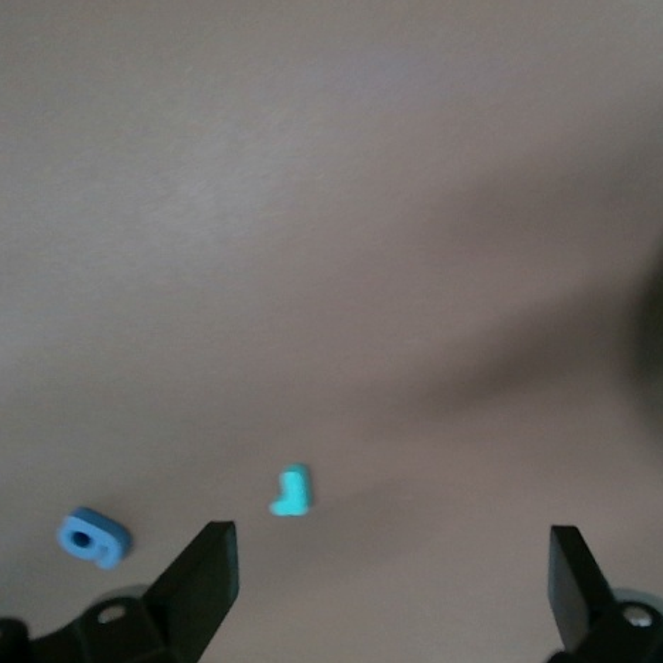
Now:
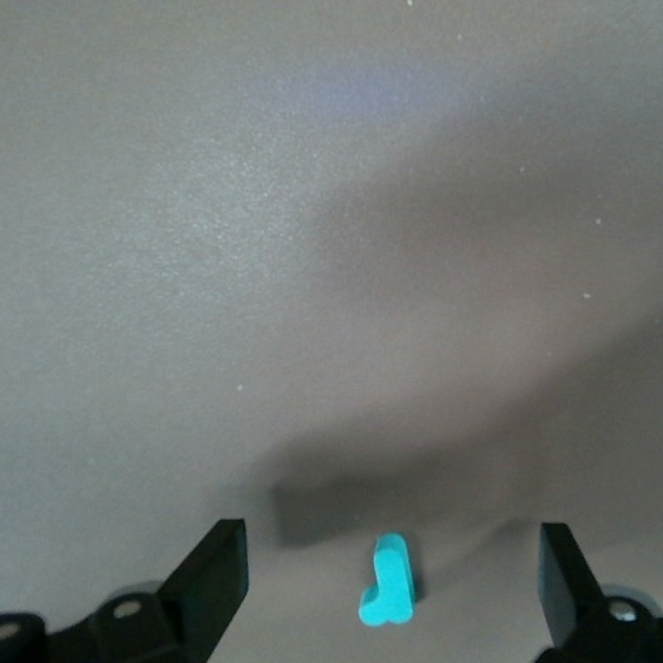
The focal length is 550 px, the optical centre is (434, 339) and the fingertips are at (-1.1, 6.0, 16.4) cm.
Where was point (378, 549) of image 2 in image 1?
[287, 472]
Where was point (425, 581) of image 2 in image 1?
[319, 492]
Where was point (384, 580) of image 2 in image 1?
[288, 490]
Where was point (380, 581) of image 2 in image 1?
[285, 491]
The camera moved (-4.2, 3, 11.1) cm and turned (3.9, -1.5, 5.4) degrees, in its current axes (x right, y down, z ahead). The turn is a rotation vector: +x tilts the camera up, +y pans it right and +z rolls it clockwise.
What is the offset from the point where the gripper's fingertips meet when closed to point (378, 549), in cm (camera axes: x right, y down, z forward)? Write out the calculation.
Match in image 1: (287, 472)
Lens distortion: small
With the camera's turn undone = (287, 472) rotated by (-3.9, 1.5, -5.4) degrees = (315, 524)
Disparity in x = 315 - 378 = -63 px
Pixels from centre = 315 - 434 = -119 px
Depth = (focal length · move right - pixels from centre · move ahead) / disparity = (550 · (-4.2) - (-119) · 11.1) / (-63) = (-2310 - (-1320.9)) / (-63) = -989.1 / (-63) = 15.7 cm
Right of the camera = (x - centre x) · depth / focal length = (378 - 434) · 15.7 / 550 = -1.6 cm
Down from the camera = (y - centre y) · depth / focal length = (549 - 339) · 15.7 / 550 = 6.0 cm
Offset = (right, down, depth) - fingertips = (-1.6, 6.0, 15.7) - (-1.1, 6.0, 16.4) = (-0.5, 0.0, -0.7) cm
Would the fingertips close on that exact spot? yes
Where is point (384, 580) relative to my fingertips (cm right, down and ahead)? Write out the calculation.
Match in image 1: (288, 490)
Lens distortion: small
With the camera's turn undone = (288, 490) rotated by (-3.9, 1.5, -5.4) degrees = (317, 543)
Disparity in x = 317 - 384 = -67 px
Pixels from centre = 317 - 434 = -117 px
Depth = (focal length · move right - pixels from centre · move ahead) / disparity = (550 · (-4.2) - (-117) · 11.1) / (-67) = (-2310 - (-1298.7)) / (-67) = -1011.3 / (-67) = 15.1 cm
Right of the camera = (x - centre x) · depth / focal length = (384 - 434) · 15.1 / 550 = -1.4 cm
Down from the camera = (y - centre y) · depth / focal length = (580 - 339) · 15.1 / 550 = 6.6 cm
Offset = (right, down, depth) - fingertips = (-1.4, 6.6, 15.1) - (-1.1, 6.0, 16.4) = (-0.3, 0.6, -1.3) cm
Would the fingertips close on that exact spot? yes
